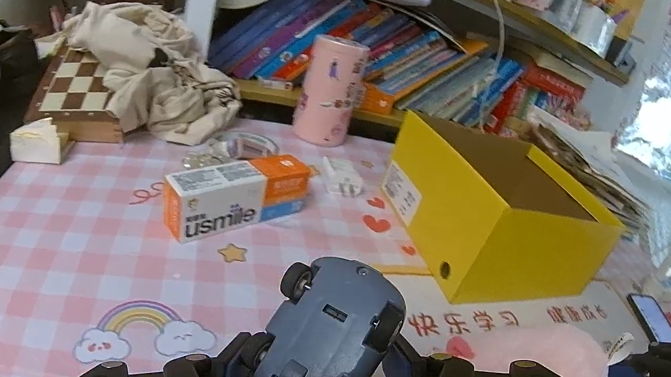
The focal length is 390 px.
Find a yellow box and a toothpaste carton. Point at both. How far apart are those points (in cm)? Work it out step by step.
Yellow box: at (500, 224), depth ≈ 31.1 cm
Toothpaste carton: at (209, 200), depth ≈ 33.6 cm
Gap in the image plane ≈ 25.6 cm
Depth gap = 33.6 − 31.1 = 2.5 cm
Distance = √(gap in the image plane² + depth gap²) = √(25.6² + 2.5²) = 25.7 cm
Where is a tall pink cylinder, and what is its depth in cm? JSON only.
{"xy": [333, 81], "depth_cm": 52.8}
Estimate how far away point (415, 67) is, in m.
0.69
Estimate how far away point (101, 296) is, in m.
0.27
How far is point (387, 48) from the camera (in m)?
0.66
